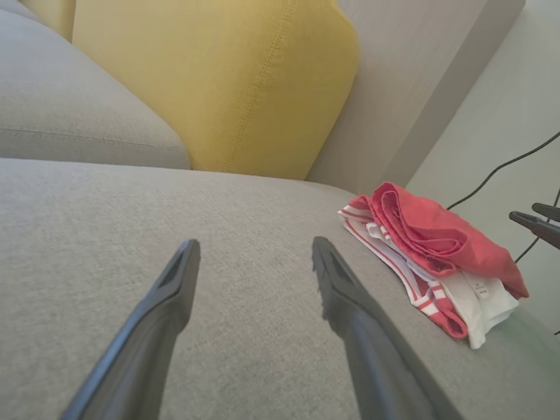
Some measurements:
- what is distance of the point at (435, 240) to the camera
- That's 10.6 inches.
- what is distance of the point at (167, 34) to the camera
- That's 25.1 inches.
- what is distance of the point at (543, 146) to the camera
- That's 27.1 inches.
